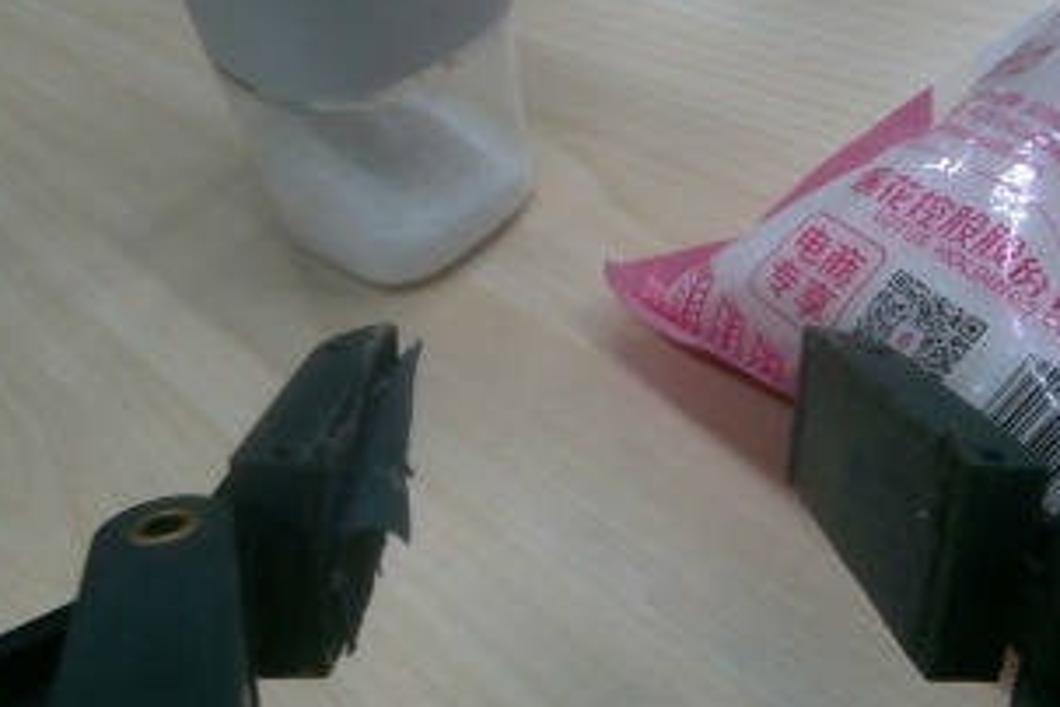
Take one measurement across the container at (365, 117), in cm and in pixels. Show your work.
Actual size ≈ 7.6 cm
Opposite edges: (233, 100), (515, 72)
Size in the image = sqrt((515 - 233)^2 + (100 - 72)^2) = 283 px
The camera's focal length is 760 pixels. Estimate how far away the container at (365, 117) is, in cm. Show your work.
Distance = focal length * actual size / size in the image = 760 * 7.6 / 283 = 20.4 cm
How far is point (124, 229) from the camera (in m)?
0.269
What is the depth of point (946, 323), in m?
0.144
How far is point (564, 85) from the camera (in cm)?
29.9
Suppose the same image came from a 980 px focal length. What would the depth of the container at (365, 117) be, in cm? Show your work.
Distance = focal length * actual size / size in the image = 980 * 7.6 / 283 = 26.3 cm
